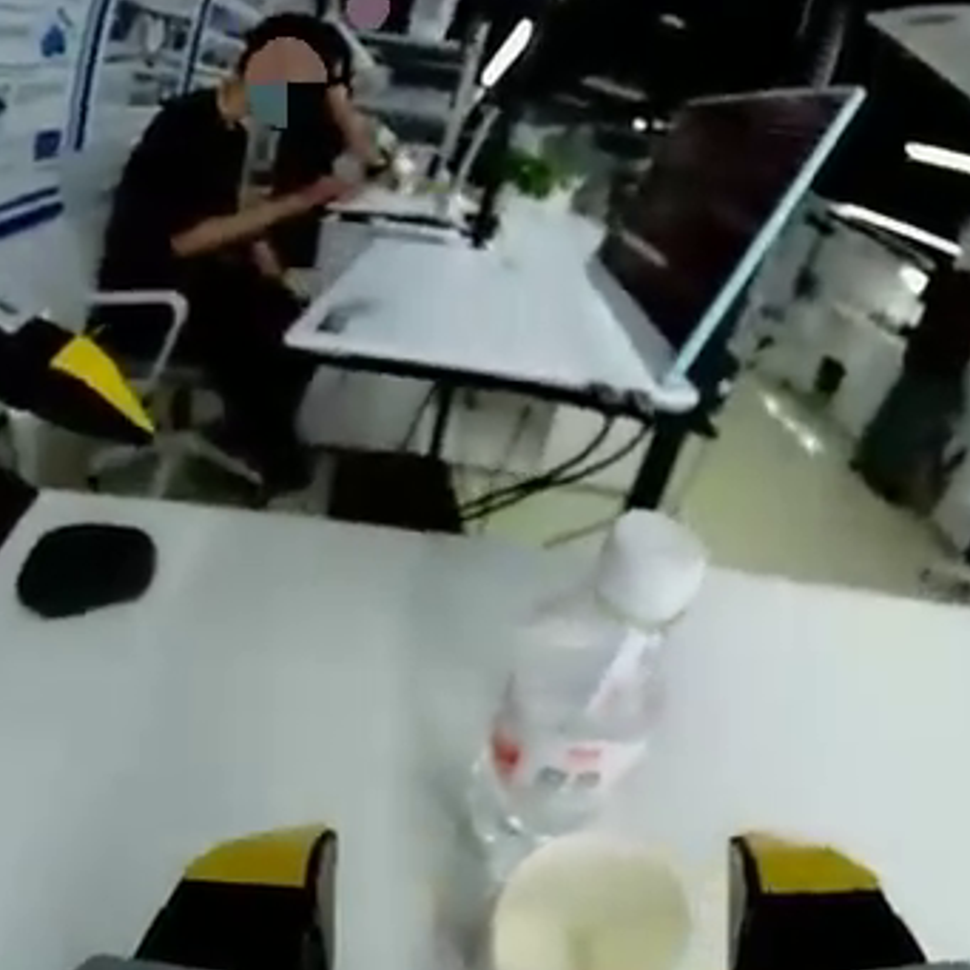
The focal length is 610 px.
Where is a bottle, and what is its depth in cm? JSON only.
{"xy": [581, 704], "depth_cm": 19.2}
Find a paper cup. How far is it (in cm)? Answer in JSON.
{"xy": [593, 917], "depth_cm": 19.7}
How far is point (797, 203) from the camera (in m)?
0.280
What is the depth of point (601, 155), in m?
4.066
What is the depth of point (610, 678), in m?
0.190
